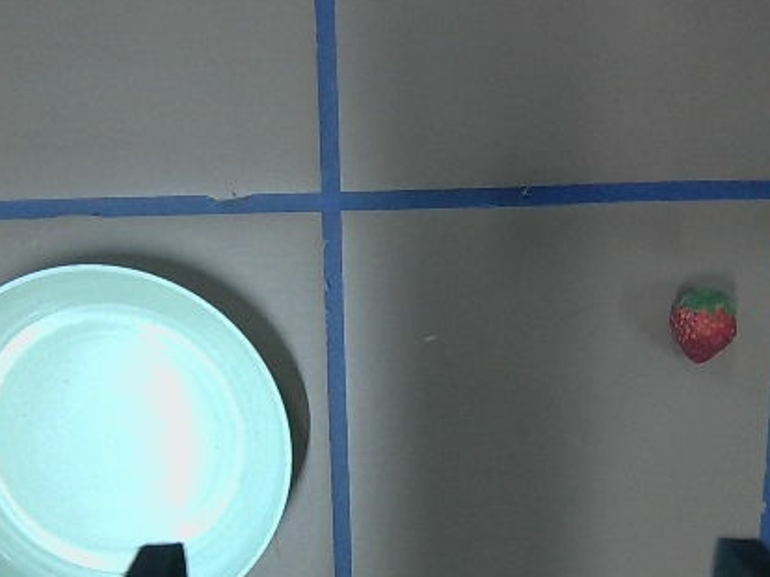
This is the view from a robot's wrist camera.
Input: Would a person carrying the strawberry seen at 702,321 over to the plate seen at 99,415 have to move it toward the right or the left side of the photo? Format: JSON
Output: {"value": "left"}
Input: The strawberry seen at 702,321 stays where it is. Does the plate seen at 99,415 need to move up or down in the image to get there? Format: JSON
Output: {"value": "up"}
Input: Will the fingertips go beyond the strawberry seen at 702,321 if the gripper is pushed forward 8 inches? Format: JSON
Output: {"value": false}
